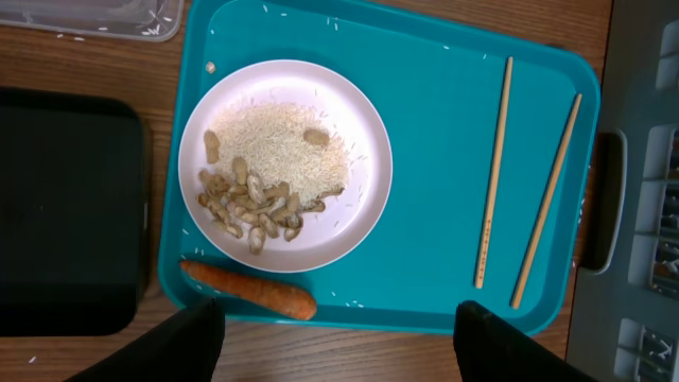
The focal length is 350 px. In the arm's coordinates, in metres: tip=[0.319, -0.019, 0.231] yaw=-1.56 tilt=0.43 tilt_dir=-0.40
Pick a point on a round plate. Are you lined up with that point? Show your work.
Round plate: at (281, 80)
Going straight down, the gripper lands at: (294, 213)
Error right in the picture ≈ -0.013 m
Error up in the picture ≈ 0.118 m
Picture right, in the arm's axes = (cos(yaw), sin(yaw)) = (cos(-1.56), sin(-1.56)) = (0.011, -1.000)
Picture up, in the arm's axes = (-sin(yaw), cos(yaw)) = (1.000, 0.011)
Move = error right · picture right + error up · picture up = -0.013 · (0.011, -1.000) + 0.118 · (1.000, 0.011) = (0.118, 0.014) m
Goal = tip + move = (0.319, -0.019) + (0.118, 0.014) = (0.437, -0.005) m
Distance to move = √(0.118² + 0.014²) = 0.119 m
Lined up (within 0.02 m)? 0.119 ≥ 0.02, so no
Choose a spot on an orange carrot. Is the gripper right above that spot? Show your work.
Orange carrot: at (281, 297)
Going straight down, the gripper lands at: (294, 213)
Error right in the picture ≈ -0.012 m
Error up in the picture ≈ -0.074 m
Picture right, in the arm's axes = (cos(yaw), sin(yaw)) = (cos(-1.56), sin(-1.56)) = (0.011, -1.000)
Picture up, in the arm's axes = (-sin(yaw), cos(yaw)) = (1.000, 0.011)
Move = error right · picture right + error up · picture up = -0.012 · (0.011, -1.000) + (-0.074) · (1.000, 0.011) = (-0.074, 0.011) m
Goal = tip + move = (0.319, -0.019) + (-0.074, 0.011) = (0.245, -0.008) m
Distance to move = √((-0.074)² + 0.011²) = 0.075 m
Lined up (within 0.02 m)? 0.075 ≥ 0.02, so no
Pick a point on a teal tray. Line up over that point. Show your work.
Teal tray: at (422, 63)
Going straight down, the gripper lands at: (294, 213)
Error right in the picture ≈ 0.124 m
Error up in the picture ≈ 0.145 m
Picture right, in the arm's axes = (cos(yaw), sin(yaw)) = (cos(-1.56), sin(-1.56)) = (0.011, -1.000)
Picture up, in the arm's axes = (-sin(yaw), cos(yaw)) = (1.000, 0.011)
Move = error right · picture right + error up · picture up = 0.124 · (0.011, -1.000) + 0.145 · (1.000, 0.011) = (0.146, -0.122) m
Goal = tip + move = (0.319, -0.019) + (0.146, -0.122) = (0.465, -0.141) m
Distance to move = √(0.146² + (-0.122)²) = 0.190 m
Already lined up (within 0.02 m)? 0.190 ≥ 0.02, so no
